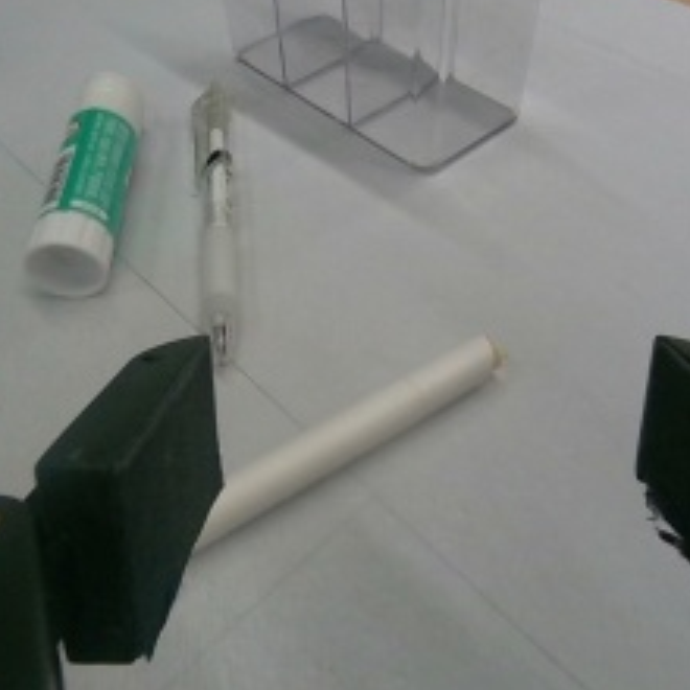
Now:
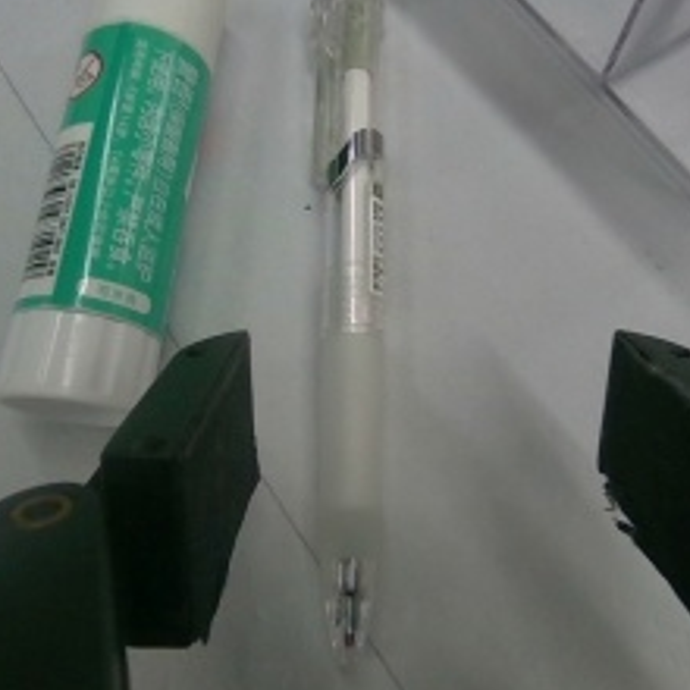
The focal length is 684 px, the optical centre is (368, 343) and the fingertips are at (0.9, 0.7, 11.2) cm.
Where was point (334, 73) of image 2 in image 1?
[203, 133]
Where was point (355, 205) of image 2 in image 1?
[217, 180]
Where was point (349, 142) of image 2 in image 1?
[213, 154]
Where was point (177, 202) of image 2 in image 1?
[120, 182]
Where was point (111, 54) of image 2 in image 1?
[84, 120]
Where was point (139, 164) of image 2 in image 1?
[101, 159]
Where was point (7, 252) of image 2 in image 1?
[21, 226]
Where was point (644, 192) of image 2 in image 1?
[376, 168]
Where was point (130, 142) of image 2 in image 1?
[96, 152]
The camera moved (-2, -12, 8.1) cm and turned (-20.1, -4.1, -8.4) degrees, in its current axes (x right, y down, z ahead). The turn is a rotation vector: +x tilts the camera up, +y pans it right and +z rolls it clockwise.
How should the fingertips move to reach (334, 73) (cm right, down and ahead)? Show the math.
Match in image 1: (203, 133)
Lens distortion: small
Corrected for the turn = (203, 133) rotated by (20.1, 4.1, 8.4) degrees = (284, -194)
Parallax in y = -194 - 73 = -267 px
Pixels from centre = -194 - 343 = -537 px
Depth = (focal length * move down - pixels from centre * move ahead) / parallax = (684 * (-12) - (-537) * 8.1) / (-267) = (-8208 - (-4349.7)) / (-267) = -3858.3 / (-267) = 14.5 cm
Right of the camera = (x - centre x) * depth / focal length = (334 - 368) * 14.5 / 684 = -0.7 cm
Down from the camera = (y - centre y) * depth / focal length = (73 - 343) * 14.5 / 684 = -5.7 cm
Offset = (right, down, depth) - fingertips = (-0.7, -5.7, 14.5) - (0.9, 0.7, 11.2) = (-1.6, -6.4, 3.3) cm
Between the fingers? no
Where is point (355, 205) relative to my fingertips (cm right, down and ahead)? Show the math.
Match in image 1: (217, 180)
Lens distortion: small
Corrected for the turn = (217, 180) rotated by (20.1, 4.1, 8.4) degrees = (295, -126)
Parallax in y = -126 - 205 = -331 px
Pixels from centre = -126 - 343 = -469 px
Depth = (focal length * move down - pixels from centre * move ahead) / parallax = (684 * (-12) - (-469) * 8.1) / (-331) = (-8208 - (-3798.9)) / (-331) = -4409.1 / (-331) = 13.3 cm
Right of the camera = (x - centre x) * depth / focal length = (355 - 368) * 13.3 / 684 = -0.3 cm
Down from the camera = (y - centre y) * depth / focal length = (205 - 343) * 13.3 / 684 = -2.7 cm
Offset = (right, down, depth) - fingertips = (-0.3, -2.7, 13.3) - (0.9, 0.7, 11.2) = (-1.2, -3.4, 2.1) cm
Between the fingers? no
